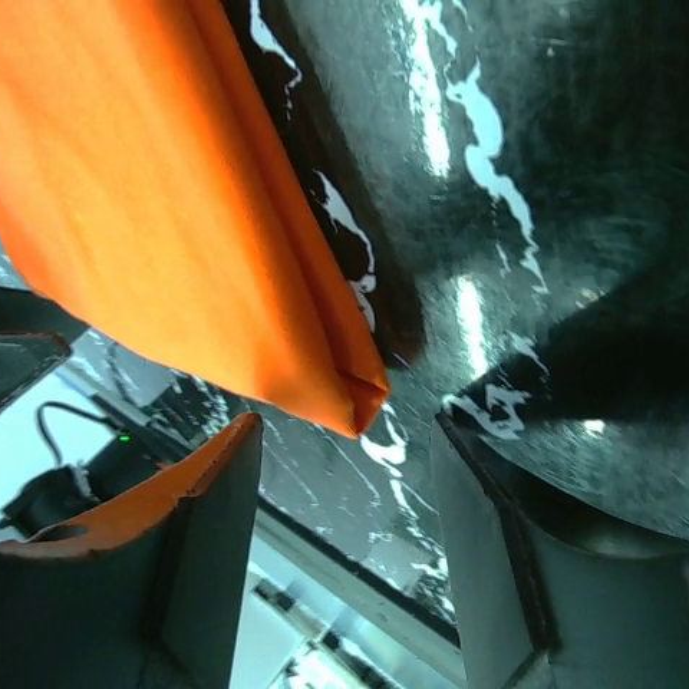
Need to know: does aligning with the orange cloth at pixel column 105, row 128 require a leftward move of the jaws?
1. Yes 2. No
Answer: 1
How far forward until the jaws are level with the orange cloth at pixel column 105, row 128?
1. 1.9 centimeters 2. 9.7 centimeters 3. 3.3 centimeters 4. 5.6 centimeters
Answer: 3
